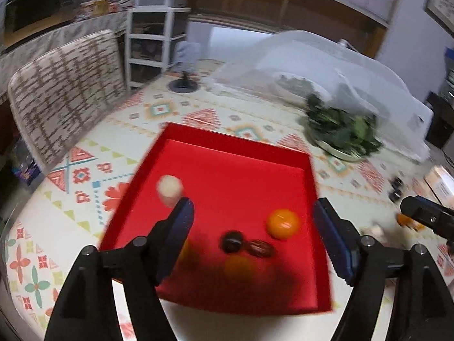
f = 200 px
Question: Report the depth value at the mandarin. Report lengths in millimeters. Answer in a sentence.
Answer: It's roughly 210 millimeters from the lens.

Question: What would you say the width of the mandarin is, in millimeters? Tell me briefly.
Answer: 40 millimeters

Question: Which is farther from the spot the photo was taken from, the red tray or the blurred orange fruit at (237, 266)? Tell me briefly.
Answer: Farther: the red tray

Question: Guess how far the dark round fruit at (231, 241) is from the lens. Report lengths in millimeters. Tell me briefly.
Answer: 185 millimeters from the camera.

